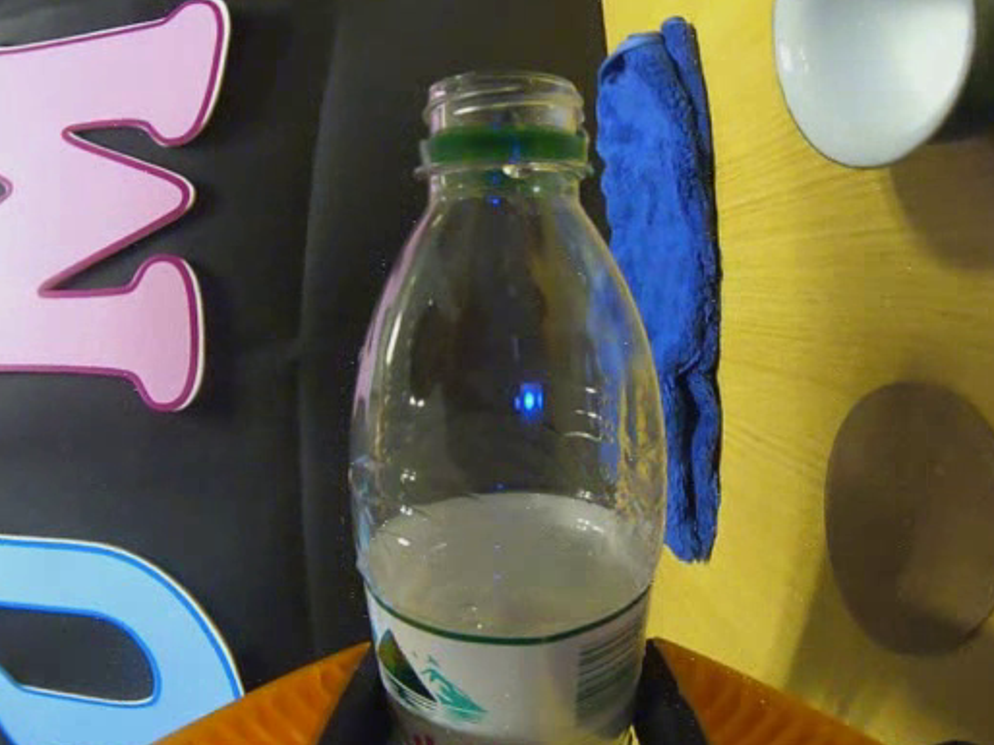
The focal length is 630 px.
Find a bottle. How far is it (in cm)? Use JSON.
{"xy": [505, 467], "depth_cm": 9.2}
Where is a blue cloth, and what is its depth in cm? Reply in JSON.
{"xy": [652, 95], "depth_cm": 30.3}
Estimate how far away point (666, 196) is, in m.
0.32
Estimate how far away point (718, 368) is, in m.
0.29
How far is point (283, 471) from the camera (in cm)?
41.7
